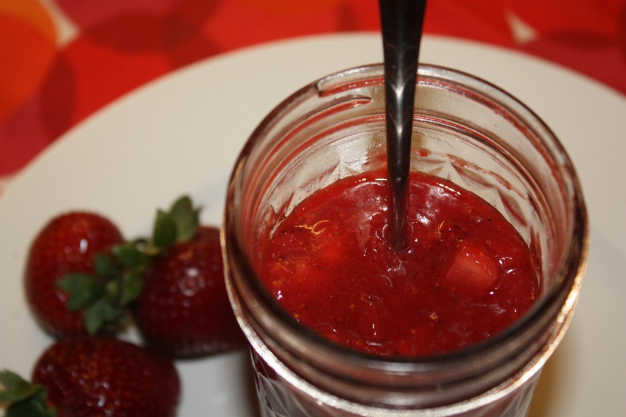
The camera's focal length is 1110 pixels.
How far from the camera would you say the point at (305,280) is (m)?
Its depth is about 0.247 meters.
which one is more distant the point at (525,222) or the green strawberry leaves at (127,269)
The green strawberry leaves at (127,269) is farther.
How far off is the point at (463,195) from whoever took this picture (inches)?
Somewhere near 10.4 inches.
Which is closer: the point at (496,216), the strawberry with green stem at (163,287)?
The point at (496,216), it seems.
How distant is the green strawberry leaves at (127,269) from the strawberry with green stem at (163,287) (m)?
My estimate is 0.013 meters.
